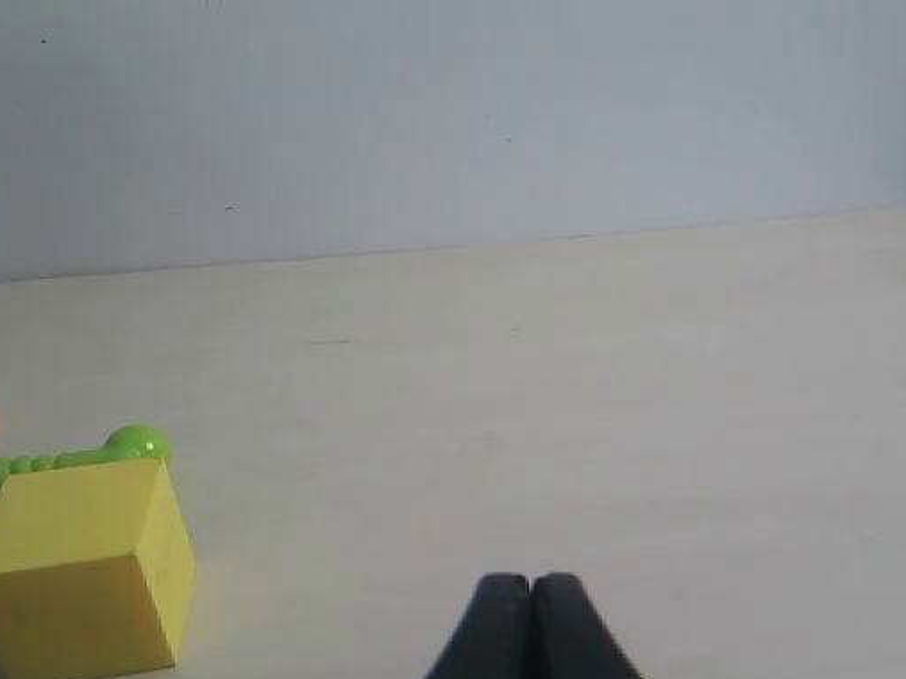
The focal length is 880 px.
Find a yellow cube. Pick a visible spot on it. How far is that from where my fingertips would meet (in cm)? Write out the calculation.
Where the fingertips would meet: at (532, 640), depth ≈ 12.0 cm
Yellow cube: at (79, 576), depth ≈ 31.7 cm
Ahead = object depth − fingertip depth = 31.7 − 12.0 = 19.7 cm
Right of the fingertips ≈ -15.9 cm
Down from the fingertips ≈ 3.2 cm
Straight-line distance = √(ahead² + right² + down²) = √(19.7² + (-15.9)² + 3.2²) = 25.5 cm
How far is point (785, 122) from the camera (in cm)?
67.7
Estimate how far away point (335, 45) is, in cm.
60.8
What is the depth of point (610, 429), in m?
0.476
